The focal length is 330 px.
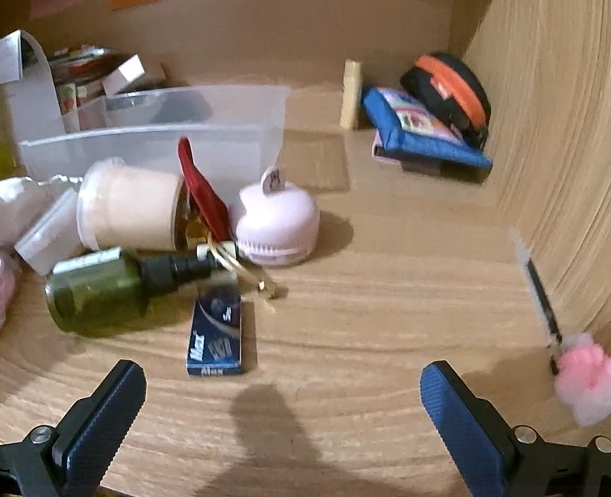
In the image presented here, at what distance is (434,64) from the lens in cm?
32.7

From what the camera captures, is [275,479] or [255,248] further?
[255,248]

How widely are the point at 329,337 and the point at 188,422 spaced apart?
0.086 metres

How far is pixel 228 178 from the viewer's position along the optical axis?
255mm

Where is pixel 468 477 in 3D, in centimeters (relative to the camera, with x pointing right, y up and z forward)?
(4.5, -5.8, 6.3)

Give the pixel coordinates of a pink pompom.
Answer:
[587,382]

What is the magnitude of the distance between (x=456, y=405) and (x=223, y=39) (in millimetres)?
514

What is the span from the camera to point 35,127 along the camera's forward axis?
0.344m

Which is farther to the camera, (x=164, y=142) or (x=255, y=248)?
(x=164, y=142)

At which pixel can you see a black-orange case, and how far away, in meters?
[446,89], 0.307 meters

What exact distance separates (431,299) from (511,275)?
8.7 cm

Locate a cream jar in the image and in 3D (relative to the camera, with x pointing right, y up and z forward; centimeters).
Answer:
(132, 211), at (-10.6, 2.4, 18.3)

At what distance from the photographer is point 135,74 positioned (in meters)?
0.367

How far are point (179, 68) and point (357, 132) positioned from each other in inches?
11.52

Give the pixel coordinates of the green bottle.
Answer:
(100, 288)

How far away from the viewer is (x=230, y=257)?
0.191 metres

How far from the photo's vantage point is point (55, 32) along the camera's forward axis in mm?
353

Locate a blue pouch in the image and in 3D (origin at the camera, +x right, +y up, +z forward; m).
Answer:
(425, 131), at (0.127, 0.123, 0.315)

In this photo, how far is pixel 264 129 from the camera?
22.6 centimetres

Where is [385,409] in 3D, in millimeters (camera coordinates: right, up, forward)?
(39, -75, 139)

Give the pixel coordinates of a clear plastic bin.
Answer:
[159, 142]

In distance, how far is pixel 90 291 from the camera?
0.141 metres

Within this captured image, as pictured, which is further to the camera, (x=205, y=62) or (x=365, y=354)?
(x=205, y=62)
